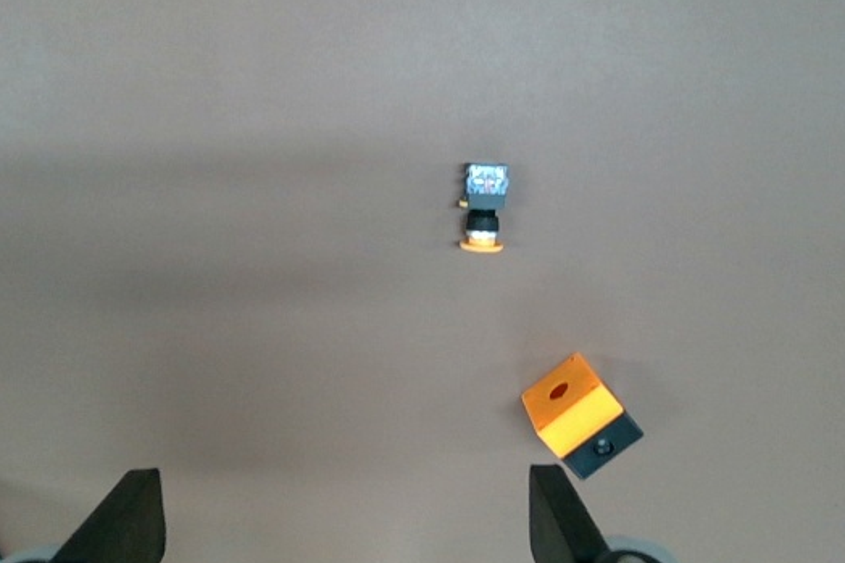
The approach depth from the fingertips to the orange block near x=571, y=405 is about 367 millimeters.
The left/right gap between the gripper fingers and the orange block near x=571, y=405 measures 175 millimeters to the right.
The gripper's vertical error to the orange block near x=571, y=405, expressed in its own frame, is 119 millimeters down.
